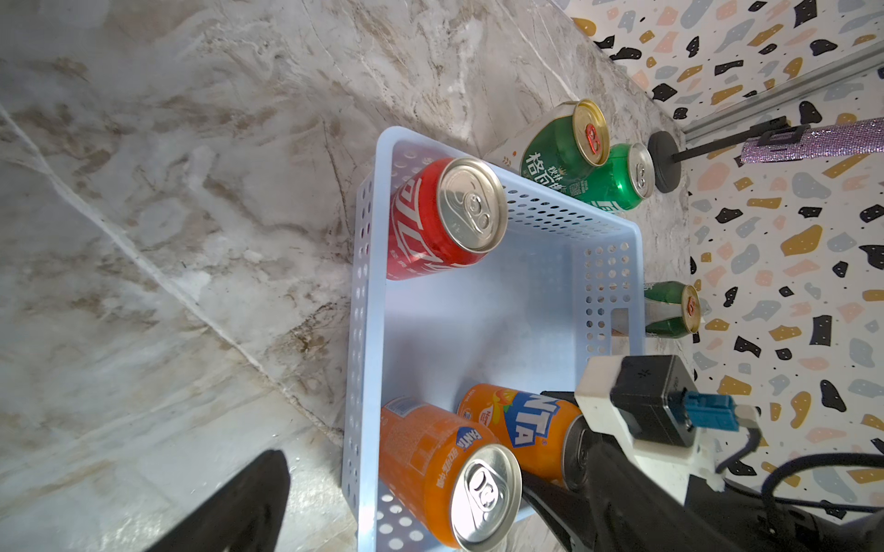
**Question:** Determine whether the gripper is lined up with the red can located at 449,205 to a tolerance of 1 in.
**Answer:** No

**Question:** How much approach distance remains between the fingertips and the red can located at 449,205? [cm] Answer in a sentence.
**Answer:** The axial distance from the jaws to the red can located at 449,205 is 11.4 cm.

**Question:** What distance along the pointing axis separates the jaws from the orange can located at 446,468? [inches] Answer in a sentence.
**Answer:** To be level with the orange can located at 446,468, the gripper must still advance 1.9 in.

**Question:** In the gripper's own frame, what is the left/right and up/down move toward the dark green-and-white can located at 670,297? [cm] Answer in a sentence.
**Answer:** The sideways and vertical offset from the gripper's axis to the dark green-and-white can located at 670,297 is 27.0 cm right and 8.3 cm down.

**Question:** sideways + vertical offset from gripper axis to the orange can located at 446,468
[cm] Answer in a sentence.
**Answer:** The alignment correction needed for the orange can located at 446,468 in the gripper's frame is 0.6 cm right and 7.4 cm down.

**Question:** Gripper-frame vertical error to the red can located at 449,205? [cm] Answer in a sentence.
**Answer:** For the arm to point straight at the red can located at 449,205, its up/down shift in the tool frame is 4.7 cm up.

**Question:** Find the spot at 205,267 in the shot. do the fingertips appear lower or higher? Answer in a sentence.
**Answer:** In the shot, the fingertips appear lower than the spot at 205,267.

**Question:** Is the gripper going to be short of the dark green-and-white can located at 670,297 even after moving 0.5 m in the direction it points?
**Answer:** No

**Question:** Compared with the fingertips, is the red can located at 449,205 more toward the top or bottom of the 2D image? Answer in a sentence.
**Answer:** The red can located at 449,205 is closer to the top edge than the fingertips.

